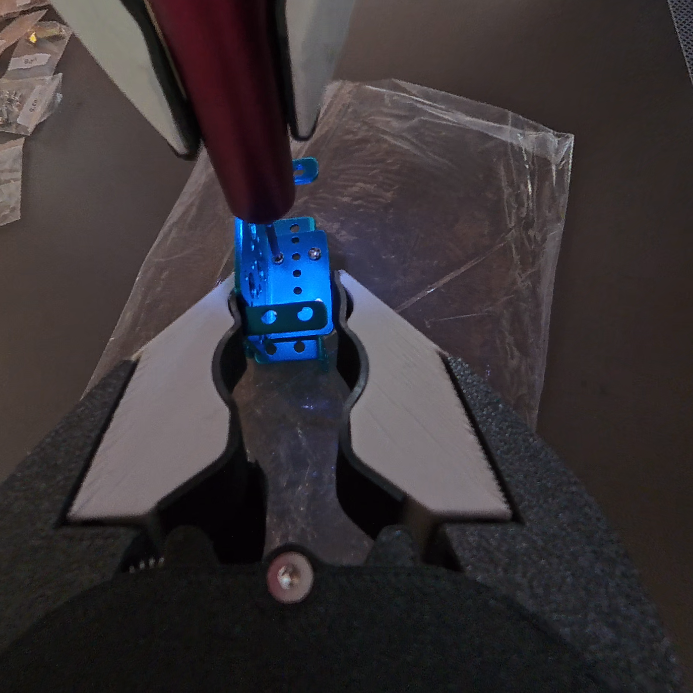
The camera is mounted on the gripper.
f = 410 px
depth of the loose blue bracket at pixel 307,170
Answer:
146 mm
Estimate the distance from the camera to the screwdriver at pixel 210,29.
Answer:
60 mm
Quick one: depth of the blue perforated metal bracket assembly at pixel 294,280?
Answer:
144 mm
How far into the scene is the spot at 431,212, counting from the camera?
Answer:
183 mm
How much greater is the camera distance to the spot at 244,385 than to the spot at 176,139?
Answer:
83 mm
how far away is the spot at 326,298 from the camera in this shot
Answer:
142 mm
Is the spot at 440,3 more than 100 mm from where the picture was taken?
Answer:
Yep
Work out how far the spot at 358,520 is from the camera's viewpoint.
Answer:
81 mm
